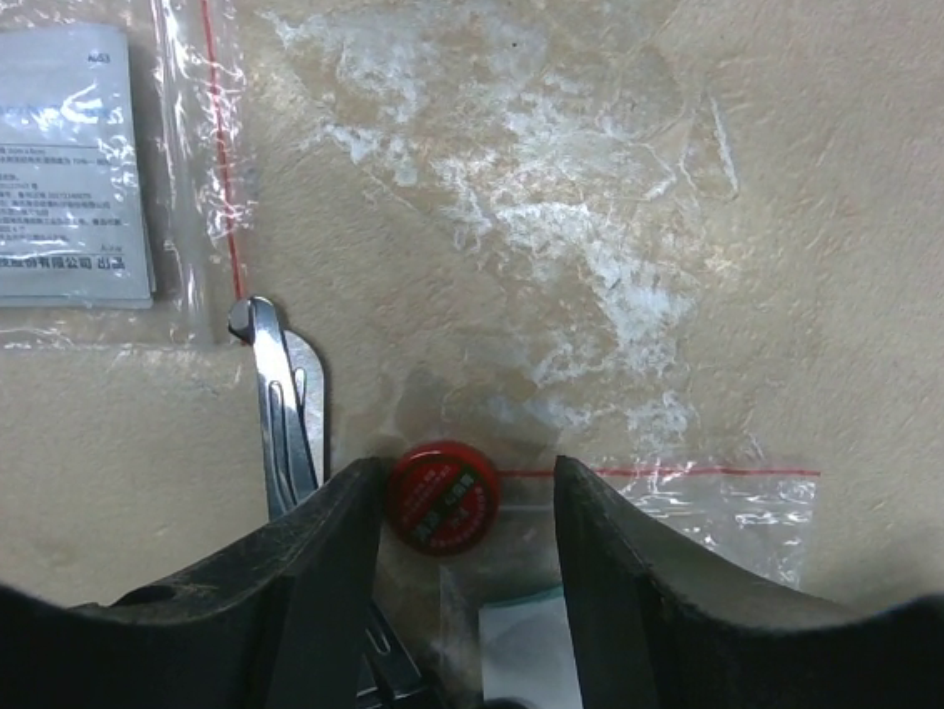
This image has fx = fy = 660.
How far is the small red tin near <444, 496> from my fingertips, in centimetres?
0.7 cm
